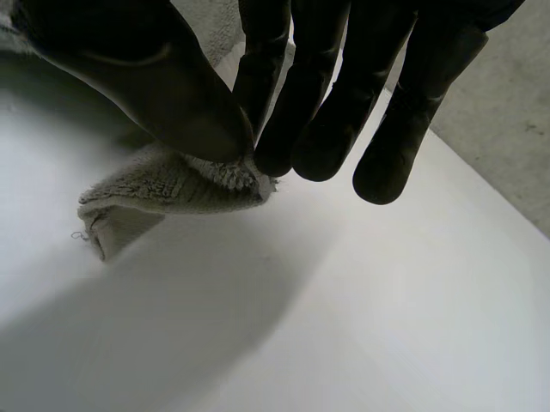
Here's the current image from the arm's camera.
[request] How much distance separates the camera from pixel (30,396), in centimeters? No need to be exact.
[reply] Roughly 11 cm
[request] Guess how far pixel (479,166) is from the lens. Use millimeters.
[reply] Roughly 611 mm
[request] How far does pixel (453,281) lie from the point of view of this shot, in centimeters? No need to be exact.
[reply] Roughly 31 cm
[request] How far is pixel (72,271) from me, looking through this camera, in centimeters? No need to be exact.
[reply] Roughly 14 cm
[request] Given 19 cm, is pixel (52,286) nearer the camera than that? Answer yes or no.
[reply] Yes
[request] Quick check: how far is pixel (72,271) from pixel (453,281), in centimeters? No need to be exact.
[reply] Roughly 30 cm
